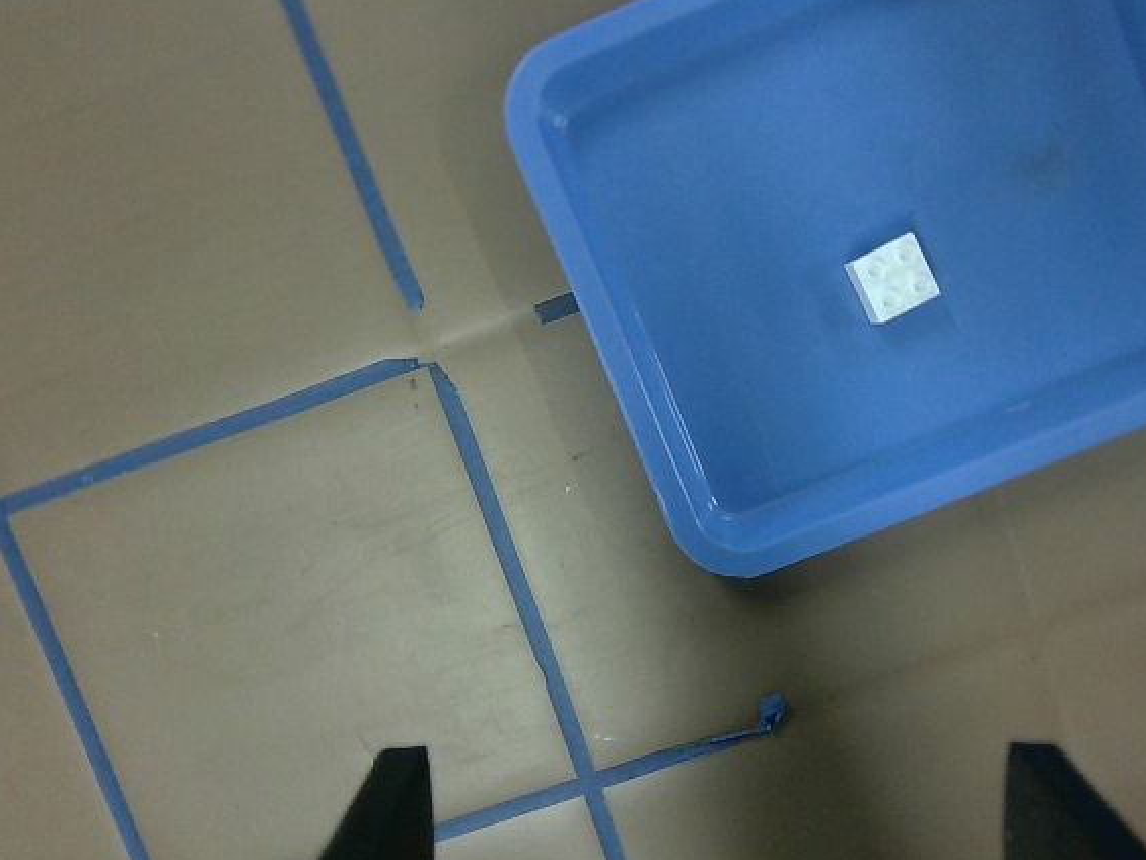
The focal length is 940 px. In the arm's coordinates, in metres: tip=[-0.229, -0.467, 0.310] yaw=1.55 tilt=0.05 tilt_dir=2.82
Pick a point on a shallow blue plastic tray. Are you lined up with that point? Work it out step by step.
Shallow blue plastic tray: pixel (1043, 100)
Going straight down, the gripper lands at: (673, 496)
Error right in the image ≈ 0.185 m
Error up in the image ≈ 0.189 m
Image right, in the arm's axes = (cos(yaw), sin(yaw)) = (cos(1.55), sin(1.55)) = (0.021, 1.000)
Image up, in the arm's axes = (-sin(yaw), cos(yaw)) = (-1.000, 0.021)
Move = error right × image right + error up × image up = 0.185 × (0.021, 1.000) + 0.189 × (-1.000, 0.021) = (-0.185, 0.189) m
New position = tip + move = (-0.229, -0.467) + (-0.185, 0.189) = (-0.414, -0.278) m
Length of the move = √((-0.185)² + 0.189²) = 0.264 m
Lined up (within 0.02 m)? 0.264 ≥ 0.02, so no
